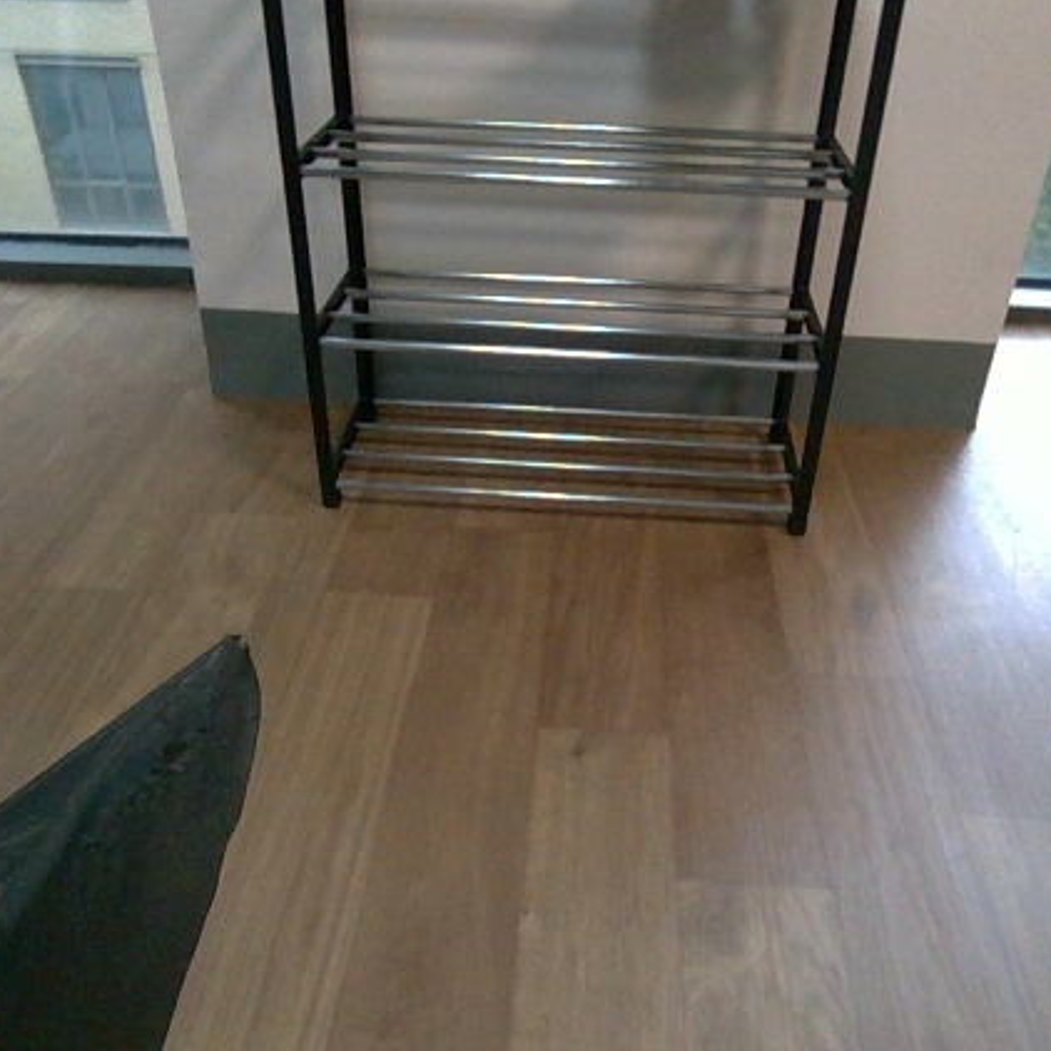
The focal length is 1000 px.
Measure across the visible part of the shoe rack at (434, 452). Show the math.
Real span: about 50.6 cm
Edge pixels: (285, 188), (867, 203)
Span in the image = sqrt((867 - 285)^2 + (203 - 188)^2) = 582 px
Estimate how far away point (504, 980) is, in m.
0.60
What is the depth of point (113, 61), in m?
1.46
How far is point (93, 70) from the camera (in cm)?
147.2
